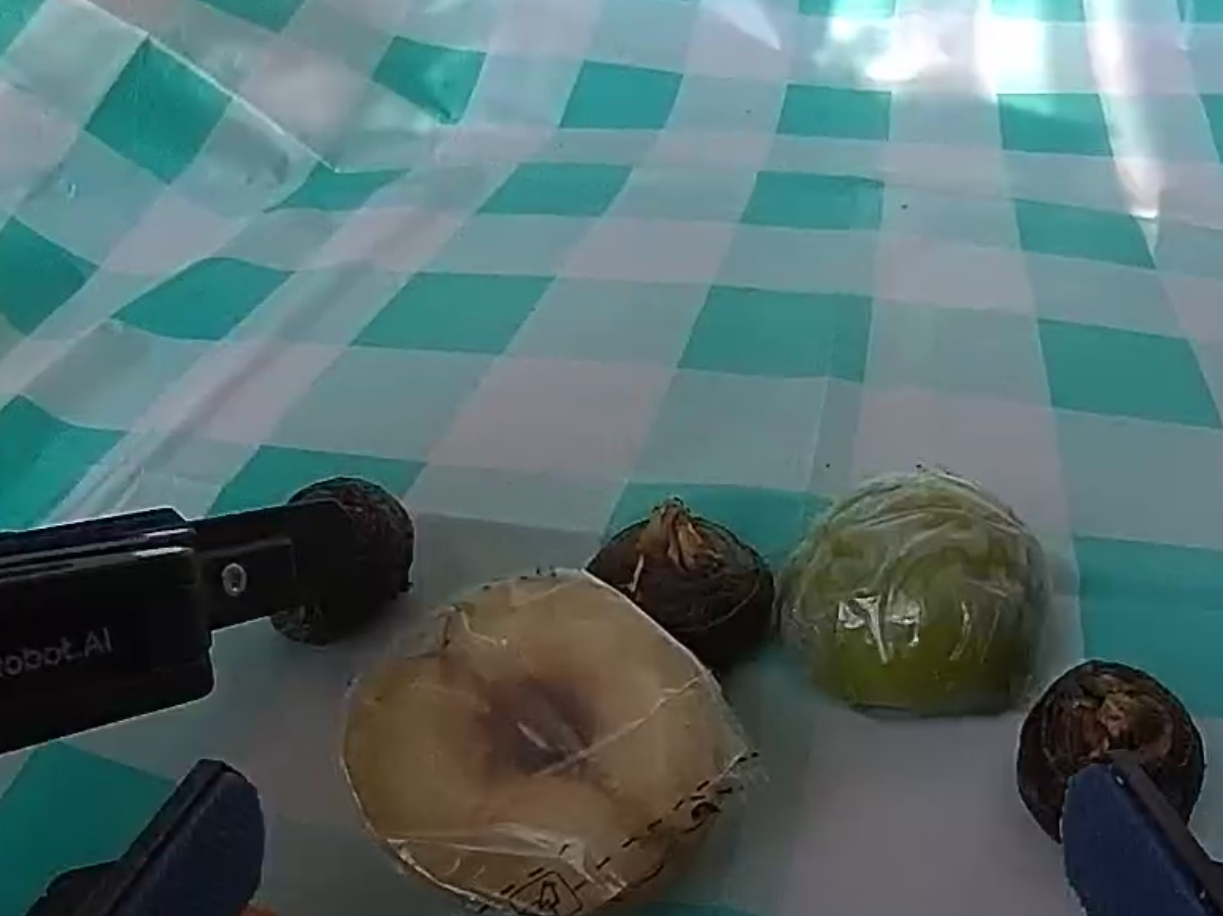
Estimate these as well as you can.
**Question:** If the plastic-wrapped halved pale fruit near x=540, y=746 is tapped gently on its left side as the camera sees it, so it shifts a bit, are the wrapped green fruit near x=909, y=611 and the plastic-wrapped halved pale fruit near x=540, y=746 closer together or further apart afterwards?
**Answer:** closer together

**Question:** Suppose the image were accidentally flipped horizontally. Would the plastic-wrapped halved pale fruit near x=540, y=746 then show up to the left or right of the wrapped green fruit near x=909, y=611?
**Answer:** right

